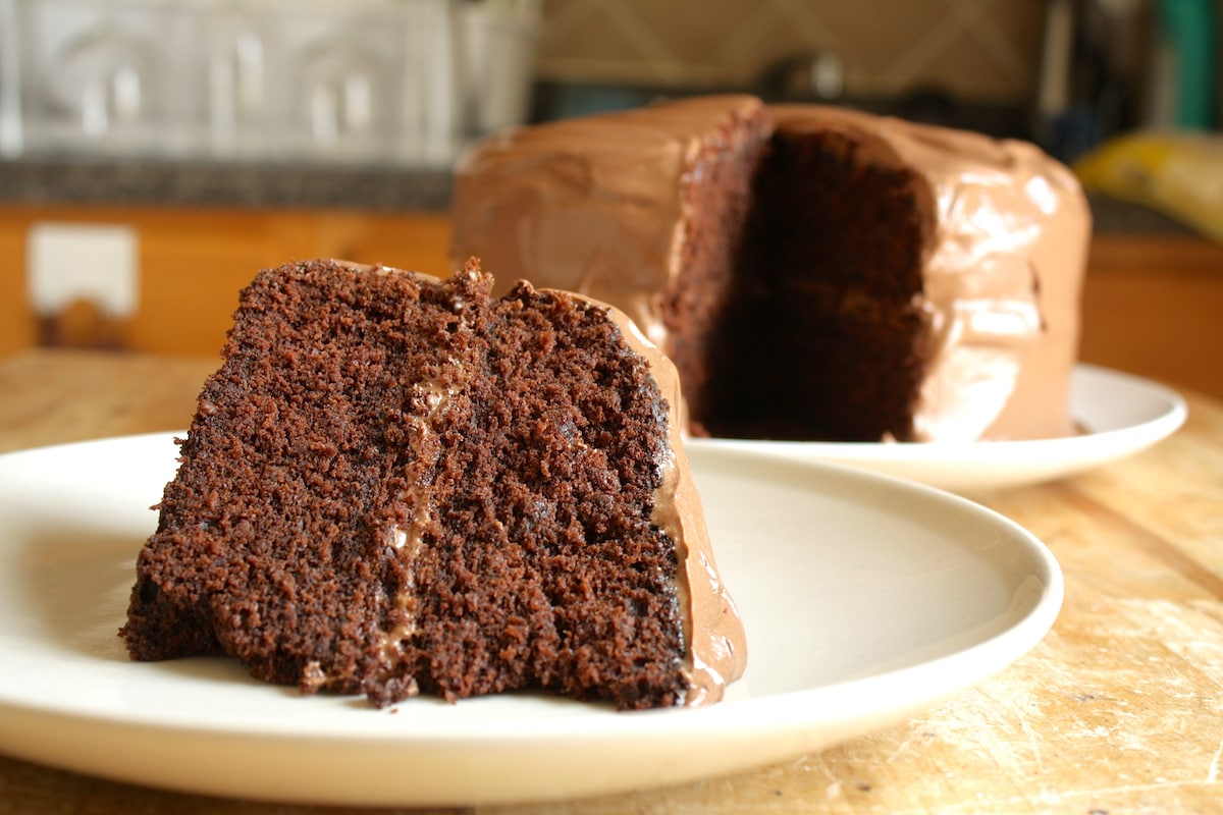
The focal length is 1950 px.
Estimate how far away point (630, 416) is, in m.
0.39
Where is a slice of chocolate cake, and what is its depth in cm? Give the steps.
Location: (438, 501)
Edge pixels: (183, 462), (707, 545)
Span in pixels = √((707 − 183)² + (545 − 462)²) = 531 px
Real span ≈ 10.5 cm
Distance from the camera = focal length × real span ÷ span in pixels = 1950 × 10.5 ÷ 531 = 38.6 cm
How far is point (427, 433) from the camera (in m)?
0.39
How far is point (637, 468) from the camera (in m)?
0.39
